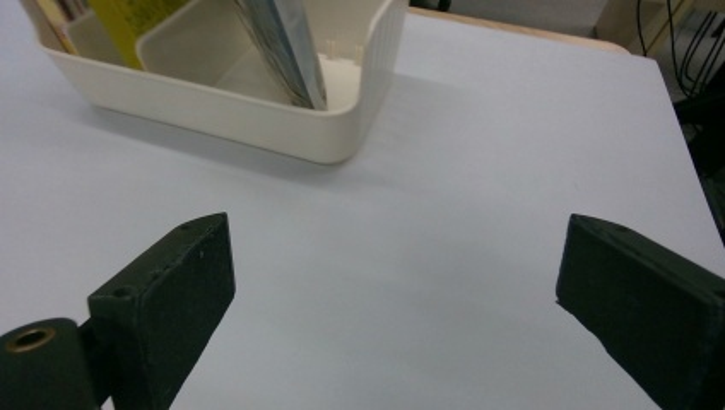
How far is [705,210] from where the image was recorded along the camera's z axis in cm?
23.4

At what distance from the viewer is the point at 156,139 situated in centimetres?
25.7

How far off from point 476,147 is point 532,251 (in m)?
0.09

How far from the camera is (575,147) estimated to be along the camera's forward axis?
10.51 inches

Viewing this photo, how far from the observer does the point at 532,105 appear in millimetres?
297

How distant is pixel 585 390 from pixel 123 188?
10.71 inches

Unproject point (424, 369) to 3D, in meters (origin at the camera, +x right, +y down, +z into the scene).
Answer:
(0.029, 0.075, 0.168)

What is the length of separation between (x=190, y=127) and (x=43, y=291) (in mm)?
126

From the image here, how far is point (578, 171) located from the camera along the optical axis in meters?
0.25

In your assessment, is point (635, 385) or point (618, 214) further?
point (618, 214)

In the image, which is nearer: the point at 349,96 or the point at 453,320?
the point at 453,320

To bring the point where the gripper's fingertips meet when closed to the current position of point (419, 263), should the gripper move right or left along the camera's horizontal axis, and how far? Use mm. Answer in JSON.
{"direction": "right", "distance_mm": 23}

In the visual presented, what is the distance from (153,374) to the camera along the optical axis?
6.1cm

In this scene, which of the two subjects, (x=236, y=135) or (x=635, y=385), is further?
(x=236, y=135)

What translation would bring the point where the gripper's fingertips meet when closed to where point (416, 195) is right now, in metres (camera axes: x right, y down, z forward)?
(0.026, -0.012, 0.120)

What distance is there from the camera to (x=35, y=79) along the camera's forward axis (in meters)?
0.29

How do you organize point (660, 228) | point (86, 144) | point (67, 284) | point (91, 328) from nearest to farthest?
1. point (91, 328)
2. point (67, 284)
3. point (660, 228)
4. point (86, 144)

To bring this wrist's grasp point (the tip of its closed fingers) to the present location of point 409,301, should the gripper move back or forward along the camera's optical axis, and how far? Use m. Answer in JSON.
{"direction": "forward", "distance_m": 0.077}

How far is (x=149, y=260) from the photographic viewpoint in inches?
2.73

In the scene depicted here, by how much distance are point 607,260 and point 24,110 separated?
36.6cm

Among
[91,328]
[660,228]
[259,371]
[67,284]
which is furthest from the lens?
[660,228]

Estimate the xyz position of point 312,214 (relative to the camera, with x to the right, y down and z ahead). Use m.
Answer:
(-0.029, 0.006, 0.221)

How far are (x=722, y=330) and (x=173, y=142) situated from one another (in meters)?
0.28

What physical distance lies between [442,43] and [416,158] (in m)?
0.16

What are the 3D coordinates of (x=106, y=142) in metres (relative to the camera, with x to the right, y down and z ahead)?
(-0.175, -0.043, 0.253)

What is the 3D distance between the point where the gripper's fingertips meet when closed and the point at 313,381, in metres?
0.09

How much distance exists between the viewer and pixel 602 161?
259 millimetres
